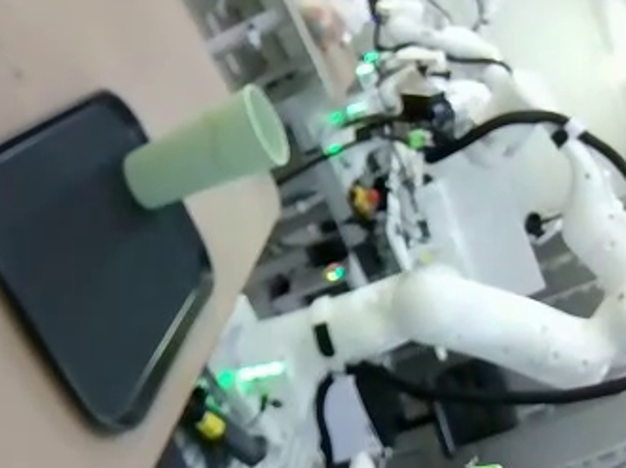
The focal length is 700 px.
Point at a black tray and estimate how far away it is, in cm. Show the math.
Location: (105, 277)
Opposite edges: (29, 130), (162, 375)
Span in the image = sqrt((162 - 29)**2 + (375 - 130)**2) = 279 px
Real span ~ 25.8 cm
Depth = focal length * real span / span in the image = 700 * 25.8 / 279 = 64.7 cm
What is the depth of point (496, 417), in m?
3.65
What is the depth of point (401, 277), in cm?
104.6
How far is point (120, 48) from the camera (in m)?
0.84
